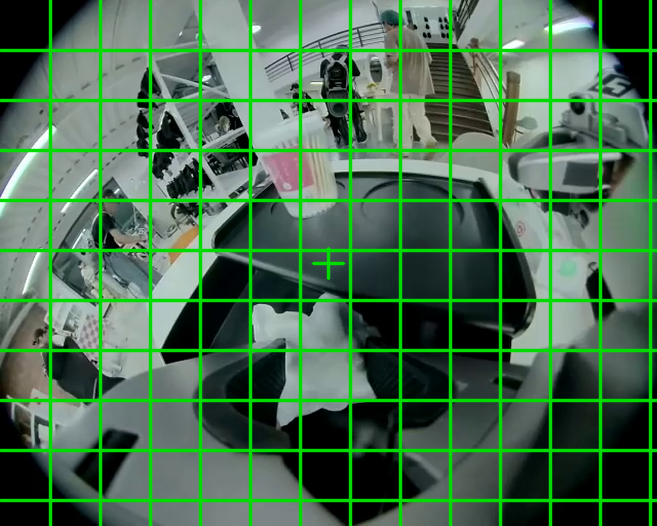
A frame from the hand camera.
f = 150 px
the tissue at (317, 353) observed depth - 9 centimeters
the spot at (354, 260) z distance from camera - 9 centimeters
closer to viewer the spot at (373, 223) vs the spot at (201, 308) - the spot at (373, 223)
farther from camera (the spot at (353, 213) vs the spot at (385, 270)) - the spot at (353, 213)
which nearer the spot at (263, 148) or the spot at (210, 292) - the spot at (263, 148)
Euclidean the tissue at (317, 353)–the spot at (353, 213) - 11 centimeters
